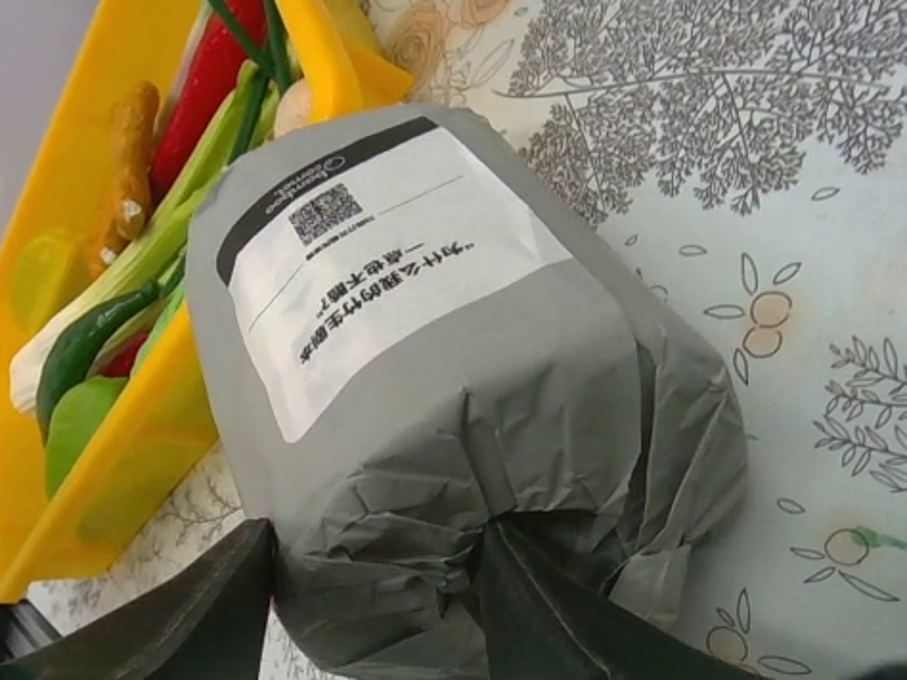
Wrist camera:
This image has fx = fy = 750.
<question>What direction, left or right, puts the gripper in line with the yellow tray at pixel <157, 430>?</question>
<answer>left</answer>
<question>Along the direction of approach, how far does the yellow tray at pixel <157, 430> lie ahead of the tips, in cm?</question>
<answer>14.2</answer>
